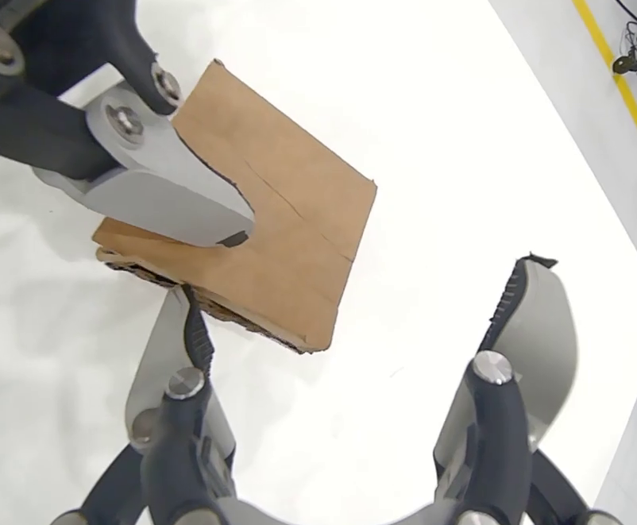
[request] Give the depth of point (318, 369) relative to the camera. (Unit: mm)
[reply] 245 millimeters
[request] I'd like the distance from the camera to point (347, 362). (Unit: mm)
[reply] 254 millimeters
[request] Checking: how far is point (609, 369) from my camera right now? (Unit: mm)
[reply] 399 millimeters
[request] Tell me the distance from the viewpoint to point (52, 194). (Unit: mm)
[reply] 188 millimeters
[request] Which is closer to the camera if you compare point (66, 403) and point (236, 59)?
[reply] point (66, 403)
